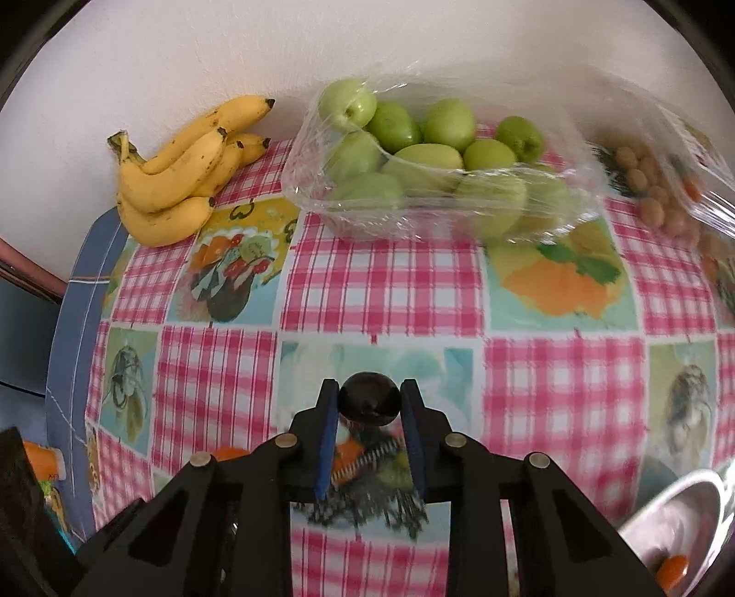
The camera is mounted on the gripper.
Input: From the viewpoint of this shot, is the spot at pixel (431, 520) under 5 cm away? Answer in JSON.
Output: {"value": false}
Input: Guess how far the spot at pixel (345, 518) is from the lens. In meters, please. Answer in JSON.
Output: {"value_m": 0.133}
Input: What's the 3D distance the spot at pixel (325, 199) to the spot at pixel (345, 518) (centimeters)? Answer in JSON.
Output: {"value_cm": 17.7}
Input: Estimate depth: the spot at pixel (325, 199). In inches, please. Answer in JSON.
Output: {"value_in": 5.3}
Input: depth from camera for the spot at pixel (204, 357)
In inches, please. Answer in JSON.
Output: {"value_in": 7.2}
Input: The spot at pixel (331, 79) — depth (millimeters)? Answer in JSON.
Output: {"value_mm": 186}
